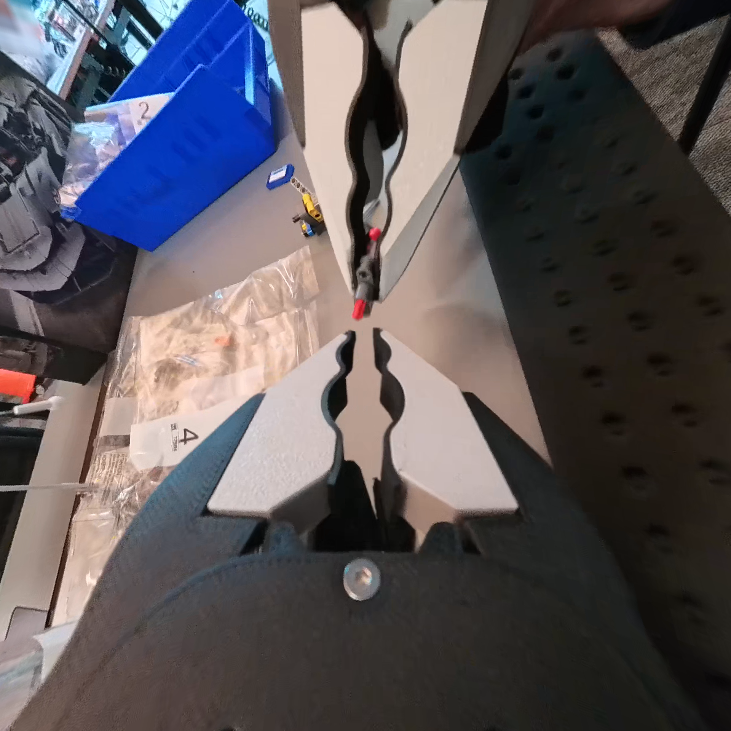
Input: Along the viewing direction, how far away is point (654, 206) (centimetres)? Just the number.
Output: 14.9
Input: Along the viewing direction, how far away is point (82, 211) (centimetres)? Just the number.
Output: 39.3
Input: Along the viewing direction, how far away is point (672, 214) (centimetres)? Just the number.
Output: 14.5
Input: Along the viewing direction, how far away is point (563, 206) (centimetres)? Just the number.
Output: 16.9
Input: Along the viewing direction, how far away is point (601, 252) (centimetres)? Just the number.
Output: 15.4
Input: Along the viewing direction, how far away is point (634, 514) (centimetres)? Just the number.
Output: 12.1
